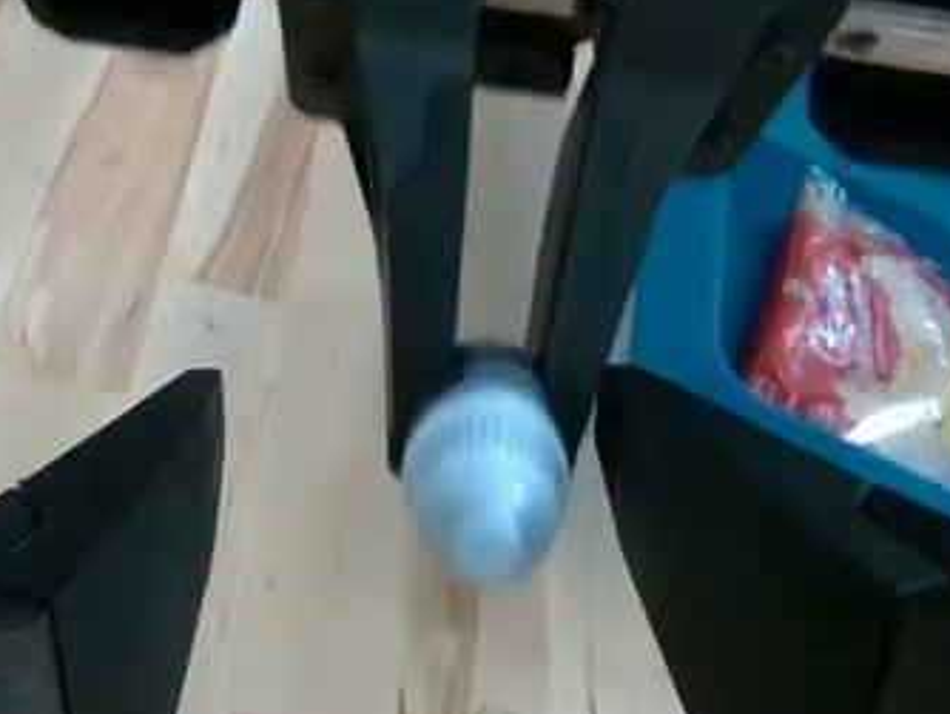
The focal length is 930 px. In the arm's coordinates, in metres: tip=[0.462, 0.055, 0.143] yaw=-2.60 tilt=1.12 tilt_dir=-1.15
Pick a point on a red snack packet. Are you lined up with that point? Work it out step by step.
Red snack packet: at (871, 362)
Going straight down, the gripper lands at: (434, 418)
Gap right in the picture ~ 0.226 m
Gap up in the picture ~ 0.147 m
Picture right, in the arm's axes = (cos(yaw), sin(yaw)) = (cos(-2.60), sin(-2.60)) = (-0.857, -0.516)
Picture up, in the arm's axes = (-sin(yaw), cos(yaw)) = (0.516, -0.857)
Move = gap right * picture right + gap up * picture up = 0.226 * (-0.857, -0.516) + 0.147 * (0.516, -0.857) = (-0.118, -0.243) m
Target = tip + move = (0.462, 0.055) + (-0.118, -0.243) = (0.344, -0.188) m
Distance to move = sqrt((-0.118)**2 + (-0.243)**2) = 0.270 m
Lined up (within 0.02 m)? 0.270 >= 0.02, so no
